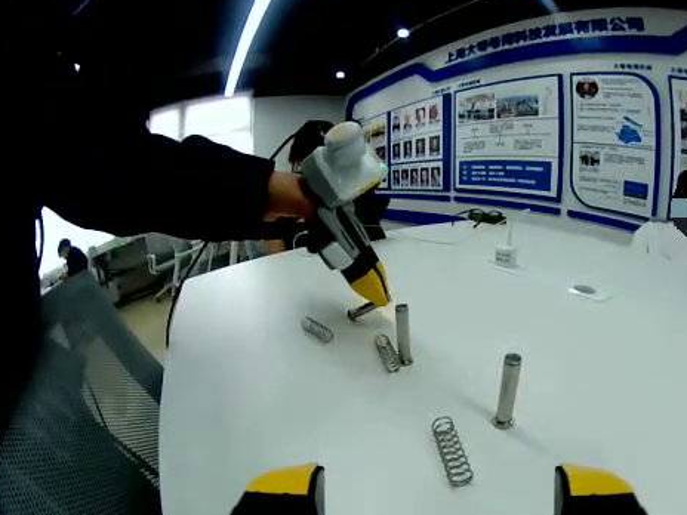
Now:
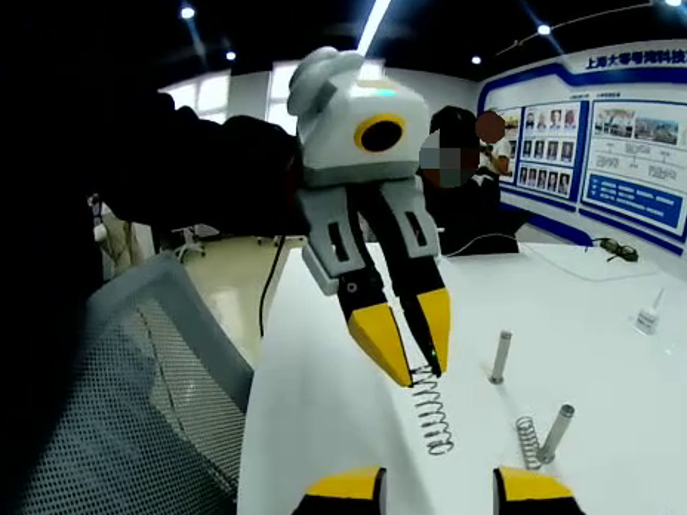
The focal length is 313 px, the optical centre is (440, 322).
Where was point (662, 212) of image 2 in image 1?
[534, 180]
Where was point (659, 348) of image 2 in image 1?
[528, 279]
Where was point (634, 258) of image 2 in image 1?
[499, 220]
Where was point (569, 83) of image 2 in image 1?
[430, 80]
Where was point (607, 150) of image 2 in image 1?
[473, 135]
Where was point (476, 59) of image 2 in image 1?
[339, 74]
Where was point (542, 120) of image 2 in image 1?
[408, 121]
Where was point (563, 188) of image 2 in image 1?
[435, 181]
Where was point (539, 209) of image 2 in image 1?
[416, 206]
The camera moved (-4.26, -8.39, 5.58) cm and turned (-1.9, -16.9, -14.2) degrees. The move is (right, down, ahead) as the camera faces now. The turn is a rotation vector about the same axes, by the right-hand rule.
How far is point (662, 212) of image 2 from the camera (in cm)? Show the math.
Same point in image 1: (534, 180)
Lens distortion: too large to triangulate
Depth: about 179.4 cm
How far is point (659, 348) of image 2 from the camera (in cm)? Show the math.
Same point in image 1: (528, 279)
Lens distortion: too large to triangulate
Depth: about 41.6 cm
